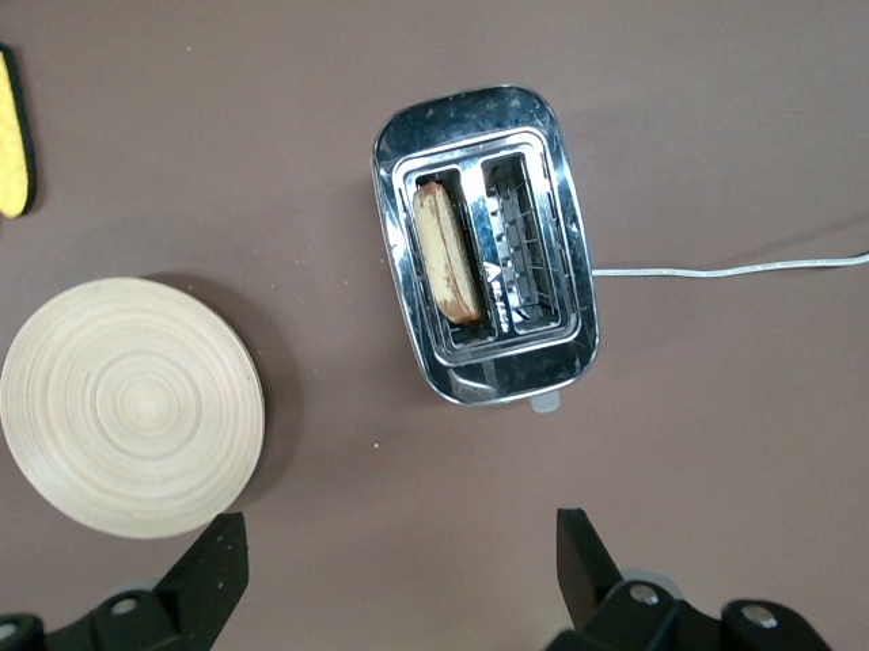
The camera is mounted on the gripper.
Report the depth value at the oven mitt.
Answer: 58.3 centimeters
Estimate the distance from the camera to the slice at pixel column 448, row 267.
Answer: 38.4 centimeters
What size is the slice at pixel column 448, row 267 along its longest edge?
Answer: 10.9 centimeters
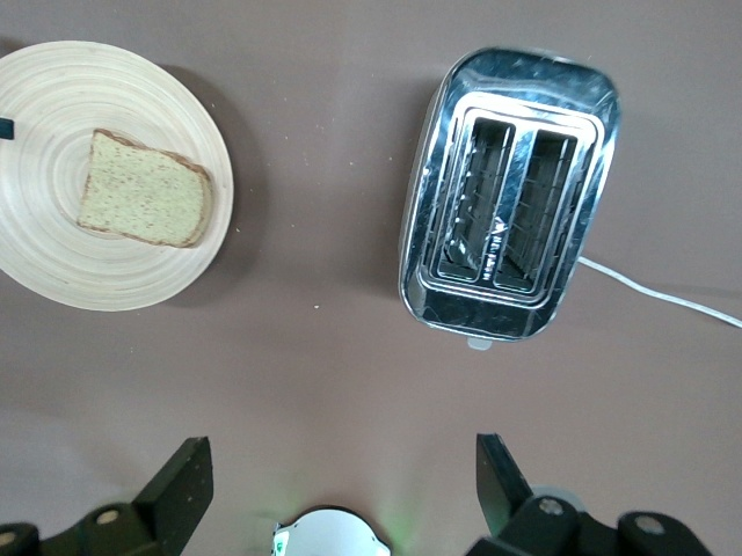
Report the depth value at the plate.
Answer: 52.4 centimeters
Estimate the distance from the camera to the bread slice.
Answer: 54.5 centimeters
